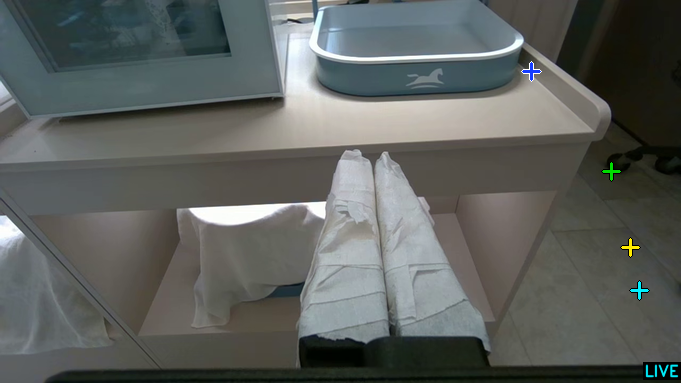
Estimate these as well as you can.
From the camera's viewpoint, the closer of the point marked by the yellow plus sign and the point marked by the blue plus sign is the point marked by the blue plus sign.
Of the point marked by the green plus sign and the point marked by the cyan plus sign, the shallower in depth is the point marked by the cyan plus sign.
